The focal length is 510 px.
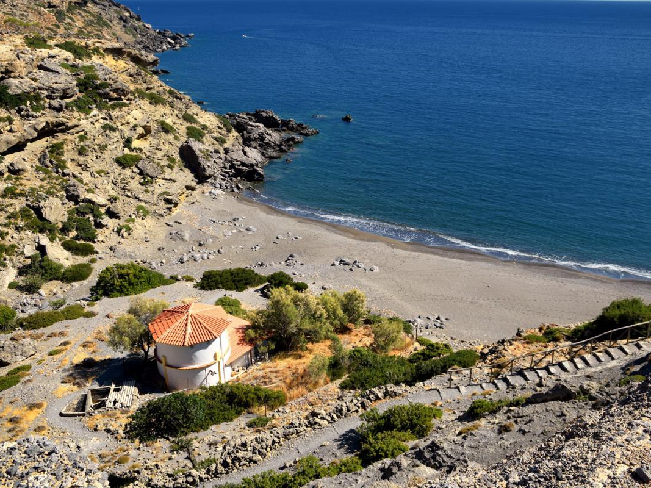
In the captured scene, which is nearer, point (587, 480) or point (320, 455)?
point (587, 480)

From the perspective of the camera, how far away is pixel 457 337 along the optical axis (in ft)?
121

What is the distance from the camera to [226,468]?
807 inches

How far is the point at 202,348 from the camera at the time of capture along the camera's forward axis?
2760cm

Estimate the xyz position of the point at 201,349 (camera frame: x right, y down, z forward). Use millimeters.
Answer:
(-6666, 5699, 27602)

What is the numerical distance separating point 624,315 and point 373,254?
2585cm

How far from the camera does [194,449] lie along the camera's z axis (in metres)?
22.1

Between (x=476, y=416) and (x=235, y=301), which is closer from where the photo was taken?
(x=476, y=416)

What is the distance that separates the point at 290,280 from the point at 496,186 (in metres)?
35.2

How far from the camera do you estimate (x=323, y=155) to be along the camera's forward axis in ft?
252

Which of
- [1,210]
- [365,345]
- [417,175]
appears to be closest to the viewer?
[365,345]

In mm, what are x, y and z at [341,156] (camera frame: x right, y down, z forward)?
(2469, -13066, 76228)

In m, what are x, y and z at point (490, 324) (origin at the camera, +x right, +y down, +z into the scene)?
(12.68, 6.17, 39.22)

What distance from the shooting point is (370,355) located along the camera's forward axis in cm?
3013

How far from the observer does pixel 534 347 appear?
96.0 feet

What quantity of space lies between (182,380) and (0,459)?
9255mm

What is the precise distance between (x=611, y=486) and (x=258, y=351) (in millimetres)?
21682

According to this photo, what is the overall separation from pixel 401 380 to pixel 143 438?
1263cm

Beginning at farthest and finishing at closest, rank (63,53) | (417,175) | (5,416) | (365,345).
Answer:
1. (417,175)
2. (63,53)
3. (365,345)
4. (5,416)

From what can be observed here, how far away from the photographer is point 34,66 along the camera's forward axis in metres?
51.4

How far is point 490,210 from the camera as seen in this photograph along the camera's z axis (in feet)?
194

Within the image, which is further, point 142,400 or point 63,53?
point 63,53

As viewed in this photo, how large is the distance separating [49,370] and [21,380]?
1493 mm
